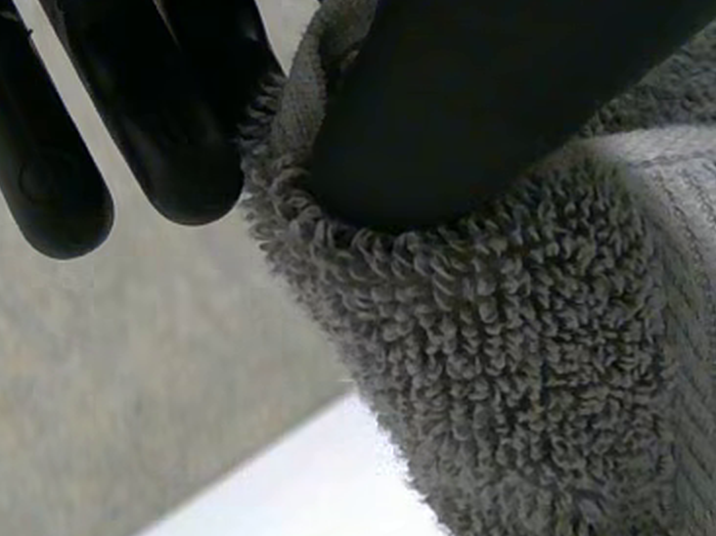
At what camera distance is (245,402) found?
0.719 m

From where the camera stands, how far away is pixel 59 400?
2.164ft

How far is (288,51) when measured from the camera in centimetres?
69.7

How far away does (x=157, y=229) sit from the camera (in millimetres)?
673

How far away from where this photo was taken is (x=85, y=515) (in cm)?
67.8

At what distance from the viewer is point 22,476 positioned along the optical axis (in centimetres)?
65.6

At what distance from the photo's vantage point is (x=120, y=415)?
2.230 feet

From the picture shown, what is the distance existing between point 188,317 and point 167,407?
85 mm

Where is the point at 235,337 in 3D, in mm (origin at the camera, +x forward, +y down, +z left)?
(709, 64, 114)

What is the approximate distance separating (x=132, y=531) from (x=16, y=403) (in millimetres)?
158

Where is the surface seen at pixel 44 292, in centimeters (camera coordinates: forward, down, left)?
(64.5, 2.1, 27.2)

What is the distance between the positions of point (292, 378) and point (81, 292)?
21.2 centimetres

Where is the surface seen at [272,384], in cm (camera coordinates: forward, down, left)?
(72.6, 10.9, 8.1)

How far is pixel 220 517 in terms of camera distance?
65.1 centimetres

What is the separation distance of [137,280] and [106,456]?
0.161 meters

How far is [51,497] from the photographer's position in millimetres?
667
